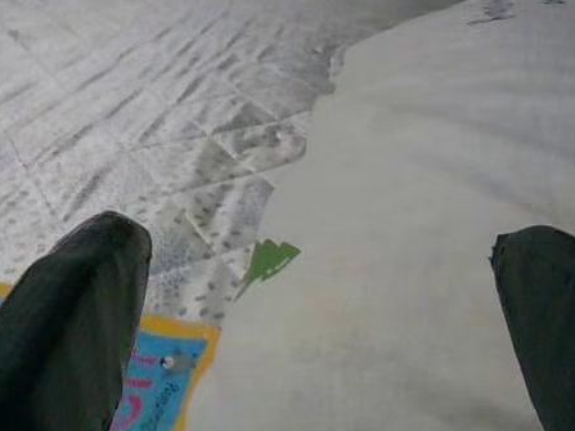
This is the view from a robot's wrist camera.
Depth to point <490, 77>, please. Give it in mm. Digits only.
296
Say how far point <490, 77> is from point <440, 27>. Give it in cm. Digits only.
14.2
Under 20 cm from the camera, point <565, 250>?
Yes
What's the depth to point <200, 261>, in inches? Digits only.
16.7
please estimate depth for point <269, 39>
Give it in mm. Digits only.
936
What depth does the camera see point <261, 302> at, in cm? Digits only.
23.9
